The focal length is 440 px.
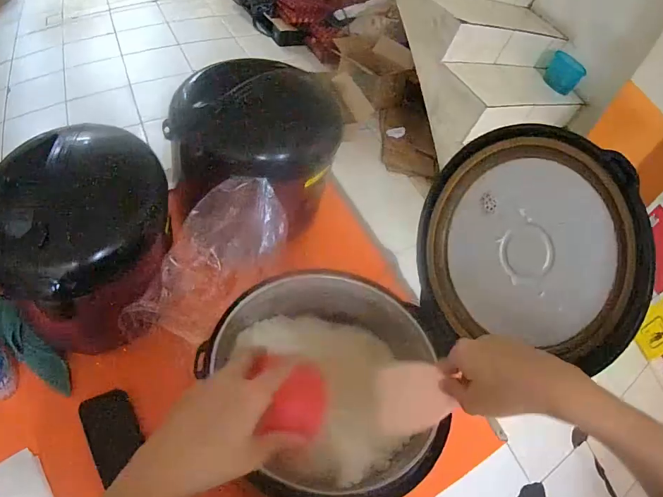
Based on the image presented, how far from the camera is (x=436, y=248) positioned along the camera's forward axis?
1.591 feet

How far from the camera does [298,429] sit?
33.0cm

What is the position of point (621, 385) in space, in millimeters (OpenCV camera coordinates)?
(1818, 830, 2174)

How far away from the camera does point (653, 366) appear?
1.934m

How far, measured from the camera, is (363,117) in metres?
2.244

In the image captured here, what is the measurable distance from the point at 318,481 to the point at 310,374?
0.114m

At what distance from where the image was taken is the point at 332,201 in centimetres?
82.9

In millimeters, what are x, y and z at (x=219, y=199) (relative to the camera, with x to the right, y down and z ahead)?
(-143, -64, 540)

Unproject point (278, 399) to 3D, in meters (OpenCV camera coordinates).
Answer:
(-0.042, 0.119, 0.325)

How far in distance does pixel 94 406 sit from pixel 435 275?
0.484 metres

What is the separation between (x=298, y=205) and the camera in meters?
0.638

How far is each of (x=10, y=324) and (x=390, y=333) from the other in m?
0.524

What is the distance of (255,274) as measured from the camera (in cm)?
55.5

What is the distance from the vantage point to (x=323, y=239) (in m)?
0.756

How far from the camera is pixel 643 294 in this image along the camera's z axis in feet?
1.034
